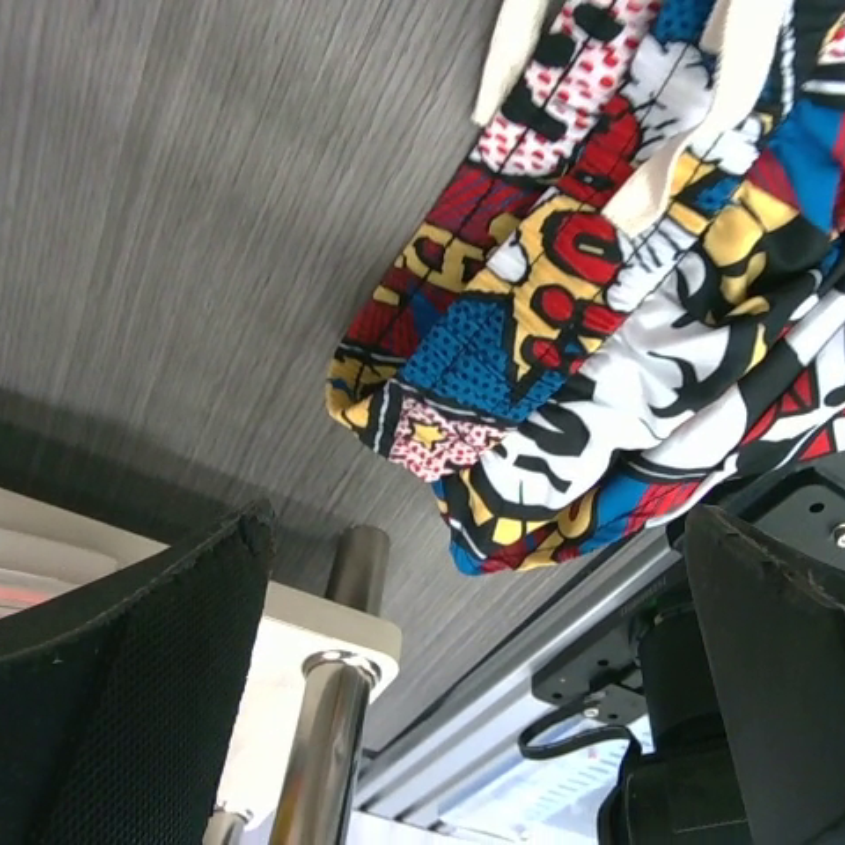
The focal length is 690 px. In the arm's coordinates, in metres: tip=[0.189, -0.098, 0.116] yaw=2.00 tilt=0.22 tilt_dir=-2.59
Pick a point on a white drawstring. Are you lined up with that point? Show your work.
White drawstring: at (520, 25)
Spot straight below the gripper: (495, 341)
Gap right in the image ≈ 0.005 m
Gap up in the image ≈ 0.078 m
Image right, in the arm's axes = (cos(yaw), sin(yaw)) = (cos(2.00), sin(2.00)) = (-0.416, 0.909)
Image up, in the arm's axes = (-sin(yaw), cos(yaw)) = (-0.909, -0.416)
Move = gap right * image right + gap up * image up = 0.005 * (-0.416, 0.909) + 0.078 * (-0.909, -0.416) = (-0.073, -0.028) m
Goal = tip + move = (0.189, -0.098) + (-0.073, -0.028) = (0.116, -0.126) m
Distance to move = sqrt((-0.073)^2 + (-0.028)^2) = 0.078 m
Lined up (within 0.02 m)? 0.078 >= 0.02, so no
